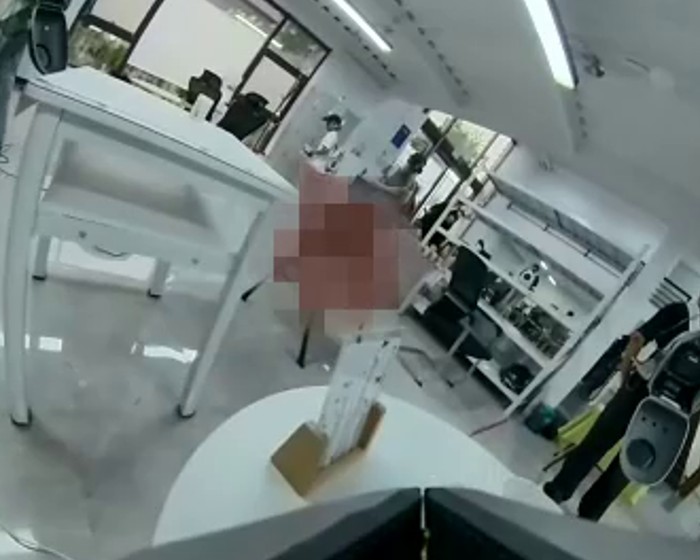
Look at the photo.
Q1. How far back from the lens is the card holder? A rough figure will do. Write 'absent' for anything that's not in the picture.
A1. About 0.2 metres.

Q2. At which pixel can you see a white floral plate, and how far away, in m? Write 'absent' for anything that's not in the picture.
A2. absent

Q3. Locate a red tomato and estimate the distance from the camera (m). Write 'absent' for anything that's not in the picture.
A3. absent

